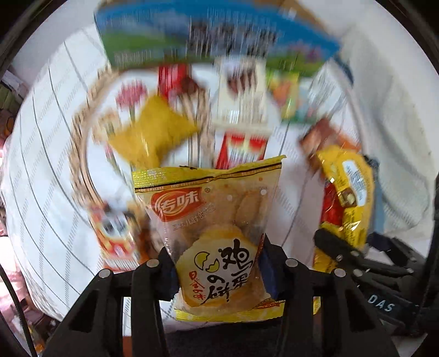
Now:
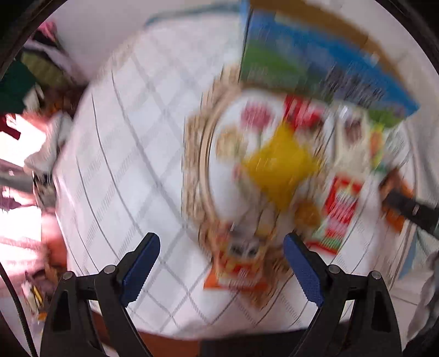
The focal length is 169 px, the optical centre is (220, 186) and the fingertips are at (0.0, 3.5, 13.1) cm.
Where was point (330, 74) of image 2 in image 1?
[191, 31]
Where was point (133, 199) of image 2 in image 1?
[41, 195]
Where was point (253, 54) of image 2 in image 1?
[110, 43]
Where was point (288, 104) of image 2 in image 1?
[160, 75]
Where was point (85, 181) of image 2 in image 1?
[14, 187]
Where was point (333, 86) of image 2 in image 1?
[204, 42]
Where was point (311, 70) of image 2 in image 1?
[170, 35]
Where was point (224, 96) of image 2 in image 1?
[103, 85]
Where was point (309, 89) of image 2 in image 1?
[178, 54]
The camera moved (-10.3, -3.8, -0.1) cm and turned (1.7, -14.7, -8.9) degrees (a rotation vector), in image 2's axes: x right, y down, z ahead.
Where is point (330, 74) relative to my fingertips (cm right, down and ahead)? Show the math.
Match in image 1: (191, 31)
Lens distortion: too large to triangulate
Depth by eye ≈ 14.0 cm
Right of the camera ≈ 13.5 cm
Down from the camera ≈ -13.7 cm
From the fingertips = (right, down, depth) − fingertips = (13.5, -13.7, 14.0) − (0.0, 3.5, 13.1) = (13.5, -17.2, 0.9) cm
Would the fingertips close on that exact spot? no
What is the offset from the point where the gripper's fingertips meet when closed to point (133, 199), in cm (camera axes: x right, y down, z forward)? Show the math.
Match in image 1: (41, 195)
Lens distortion: too large to triangulate
Depth by eye ≈ 20.6 cm
Right of the camera ≈ -11.7 cm
Down from the camera ≈ 1.7 cm
From the fingertips = (right, down, depth) − fingertips = (-11.7, 1.7, 20.6) − (0.0, 3.5, 13.1) = (-11.7, -1.8, 7.5) cm
Would the fingertips close on that exact spot? no
